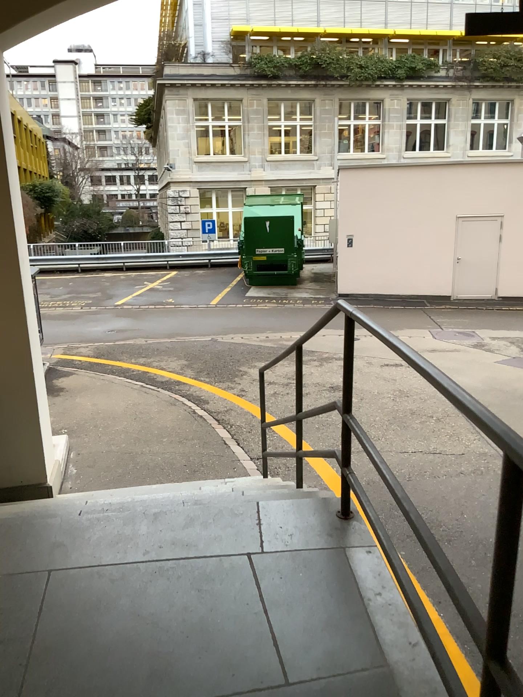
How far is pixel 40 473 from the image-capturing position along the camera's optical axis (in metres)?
4.32

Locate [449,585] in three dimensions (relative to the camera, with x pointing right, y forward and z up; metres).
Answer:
(0.41, 1.26, -0.53)

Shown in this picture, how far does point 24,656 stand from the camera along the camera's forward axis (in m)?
1.77

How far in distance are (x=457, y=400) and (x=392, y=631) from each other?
1.05 metres

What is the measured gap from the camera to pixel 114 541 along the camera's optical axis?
92.9 inches

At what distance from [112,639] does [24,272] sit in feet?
9.70

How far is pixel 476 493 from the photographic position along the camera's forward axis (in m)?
4.60

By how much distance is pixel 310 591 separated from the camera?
2051mm

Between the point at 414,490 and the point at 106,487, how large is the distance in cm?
236

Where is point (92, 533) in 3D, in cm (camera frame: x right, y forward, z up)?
(-70, 242, -81)

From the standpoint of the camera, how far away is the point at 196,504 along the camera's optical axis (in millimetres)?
2670

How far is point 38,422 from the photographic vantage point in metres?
4.28

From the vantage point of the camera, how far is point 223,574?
84.6 inches

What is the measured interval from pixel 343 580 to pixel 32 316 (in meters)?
3.09

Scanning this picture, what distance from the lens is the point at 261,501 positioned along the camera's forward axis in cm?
271

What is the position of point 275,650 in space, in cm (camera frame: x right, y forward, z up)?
(5, 177, -95)

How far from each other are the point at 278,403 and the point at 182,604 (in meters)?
2.92
